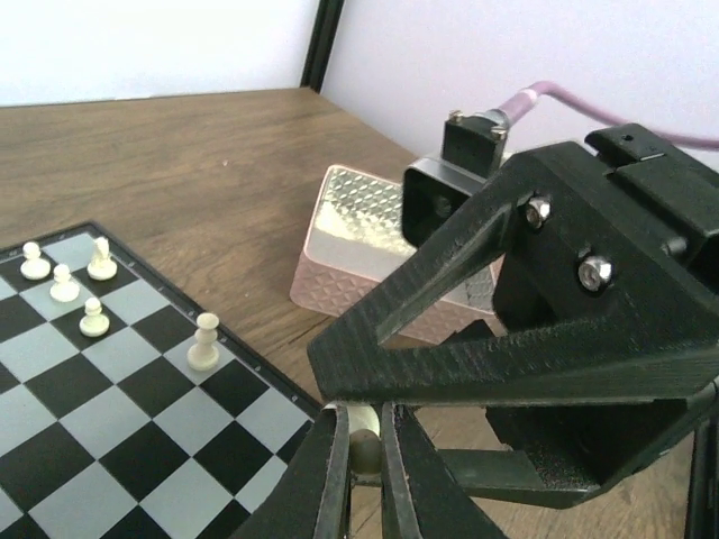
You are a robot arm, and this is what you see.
Q: Guess how far the spot at 163,99 is from the lens.
A: approx. 575 millimetres
Q: I want to know how far the spot at 444,429 is from the camera.
A: approx. 320 millimetres
Q: Taking depth into account, what's the distance between the spot at 521,201 and the spot at 171,63?
A: approx. 638 millimetres
